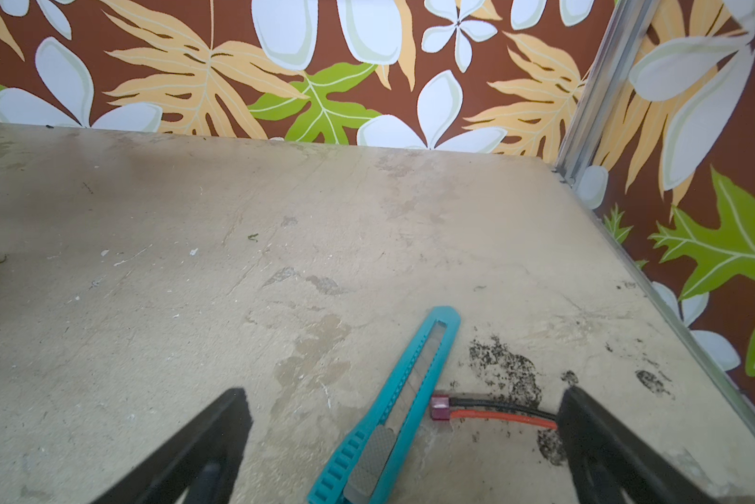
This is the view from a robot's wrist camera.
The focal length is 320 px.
- How far should the end effector advance along its axis to be level with the teal utility knife at (x=354, y=483), in inches?
- Roughly 1.0 in.
- What left-right shift would put the TCP in line with the teal utility knife at (x=354, y=483), in inches?
- Left by 0.9 in.
- Which direction along the image's vertical axis must the gripper shift to point at the teal utility knife at (x=354, y=483)?
- Down.
